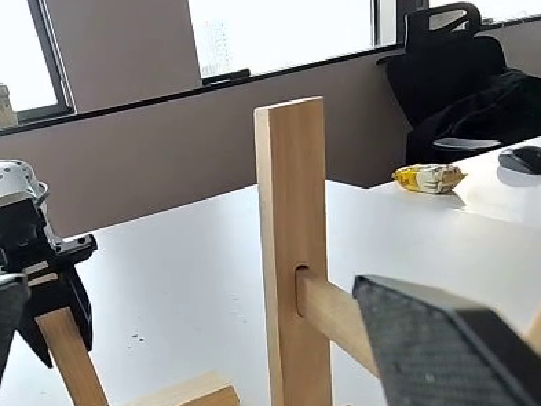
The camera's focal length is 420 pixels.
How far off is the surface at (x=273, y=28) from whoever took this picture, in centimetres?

Around 179.7 centimetres.

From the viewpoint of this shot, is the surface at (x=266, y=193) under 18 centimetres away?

nope

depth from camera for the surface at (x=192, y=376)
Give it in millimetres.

371 millimetres or so.

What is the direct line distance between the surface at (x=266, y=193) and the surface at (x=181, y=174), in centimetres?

I'd say 135.8 centimetres.

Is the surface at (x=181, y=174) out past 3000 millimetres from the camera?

nope

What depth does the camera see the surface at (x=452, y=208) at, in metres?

0.696 metres, roughly.

